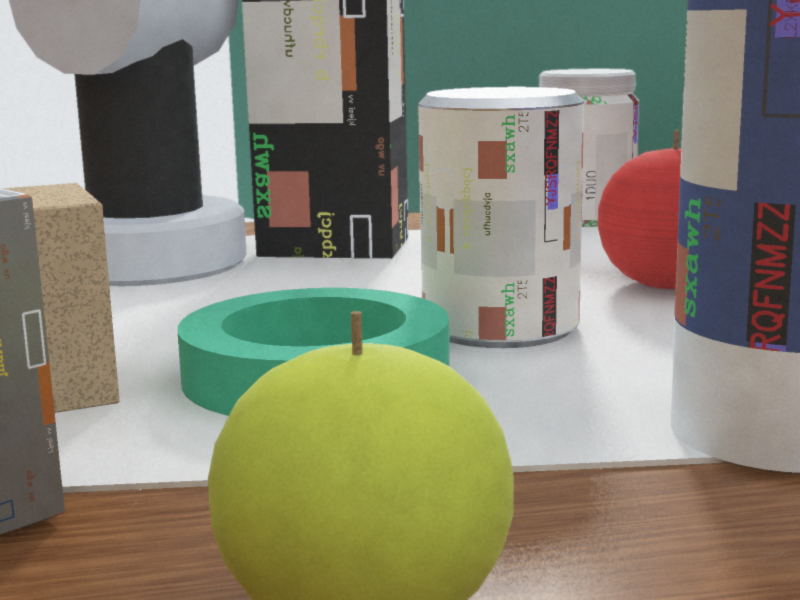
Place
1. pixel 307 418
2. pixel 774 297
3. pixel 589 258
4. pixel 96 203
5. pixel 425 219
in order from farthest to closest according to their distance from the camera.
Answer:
pixel 589 258, pixel 425 219, pixel 96 203, pixel 774 297, pixel 307 418

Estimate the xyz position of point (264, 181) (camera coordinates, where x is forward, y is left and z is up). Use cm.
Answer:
(67.9, 8.3, 7.3)

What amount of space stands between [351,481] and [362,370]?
29 millimetres

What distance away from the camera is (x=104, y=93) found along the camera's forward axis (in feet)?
2.031

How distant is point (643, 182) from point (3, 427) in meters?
0.353

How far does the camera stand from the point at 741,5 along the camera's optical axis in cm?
33.0

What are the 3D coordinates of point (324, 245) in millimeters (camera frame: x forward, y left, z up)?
(683, 47, 34)

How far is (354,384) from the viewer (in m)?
0.248

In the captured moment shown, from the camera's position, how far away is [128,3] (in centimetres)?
58.2

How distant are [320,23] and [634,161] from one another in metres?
0.205

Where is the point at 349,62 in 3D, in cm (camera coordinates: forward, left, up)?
(65.2, 3.0, 14.0)

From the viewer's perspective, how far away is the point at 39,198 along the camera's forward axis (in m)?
0.425

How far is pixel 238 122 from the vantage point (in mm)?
6090

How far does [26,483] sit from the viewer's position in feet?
1.065

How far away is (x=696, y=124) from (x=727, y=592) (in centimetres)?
14.9

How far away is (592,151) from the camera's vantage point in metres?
0.746

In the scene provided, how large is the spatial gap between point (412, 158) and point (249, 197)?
1.273m

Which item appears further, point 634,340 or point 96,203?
point 634,340

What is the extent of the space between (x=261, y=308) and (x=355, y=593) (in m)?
0.256

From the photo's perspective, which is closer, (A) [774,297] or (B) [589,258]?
(A) [774,297]

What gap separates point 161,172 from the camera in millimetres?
634

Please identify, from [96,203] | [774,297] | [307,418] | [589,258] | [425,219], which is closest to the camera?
[307,418]

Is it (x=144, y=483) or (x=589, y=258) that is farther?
(x=589, y=258)
